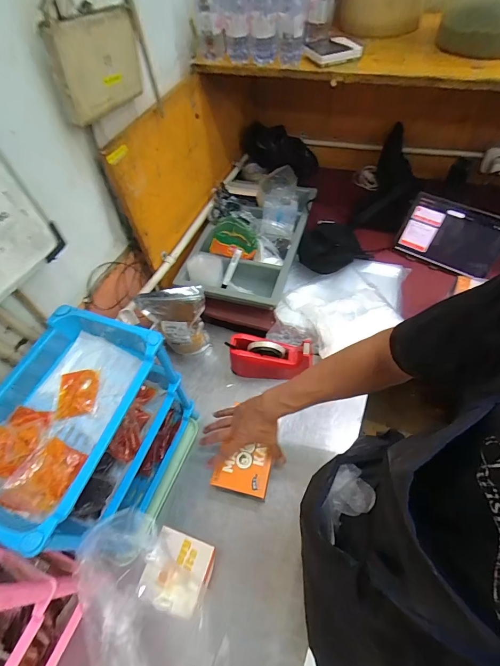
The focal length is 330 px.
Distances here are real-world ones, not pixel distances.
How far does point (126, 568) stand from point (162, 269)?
63.4 cm

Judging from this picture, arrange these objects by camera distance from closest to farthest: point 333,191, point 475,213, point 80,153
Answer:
point 80,153 < point 475,213 < point 333,191

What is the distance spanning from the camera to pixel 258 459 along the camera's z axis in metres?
0.660

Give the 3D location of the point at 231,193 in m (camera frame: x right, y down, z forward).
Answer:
(-0.058, -0.432, 1.005)

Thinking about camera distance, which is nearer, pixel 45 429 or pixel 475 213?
pixel 45 429

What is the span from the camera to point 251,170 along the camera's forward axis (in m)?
1.149

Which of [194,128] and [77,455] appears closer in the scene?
[77,455]

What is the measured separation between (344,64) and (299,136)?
506 mm

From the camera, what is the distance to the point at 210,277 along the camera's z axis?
0.898 metres

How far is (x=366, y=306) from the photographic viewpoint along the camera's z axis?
831 millimetres

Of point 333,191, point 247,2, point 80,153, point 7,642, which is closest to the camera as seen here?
point 7,642

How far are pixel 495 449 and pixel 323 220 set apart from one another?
3.193ft

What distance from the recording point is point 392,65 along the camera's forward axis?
0.731 meters

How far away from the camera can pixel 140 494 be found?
678 millimetres

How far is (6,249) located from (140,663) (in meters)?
0.594

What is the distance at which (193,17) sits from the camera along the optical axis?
2.706ft

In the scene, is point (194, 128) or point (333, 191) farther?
point (333, 191)

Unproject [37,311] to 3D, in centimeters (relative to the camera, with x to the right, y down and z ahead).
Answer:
(-38.7, -3.8, 59.2)

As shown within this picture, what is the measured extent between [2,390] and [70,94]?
1.647 ft

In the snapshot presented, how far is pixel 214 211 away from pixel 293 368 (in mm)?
545

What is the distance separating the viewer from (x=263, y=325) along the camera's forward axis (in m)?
0.883

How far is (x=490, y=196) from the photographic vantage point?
1.066 metres

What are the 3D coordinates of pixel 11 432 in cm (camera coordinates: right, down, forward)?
(-34.6, 14.4, 47.2)
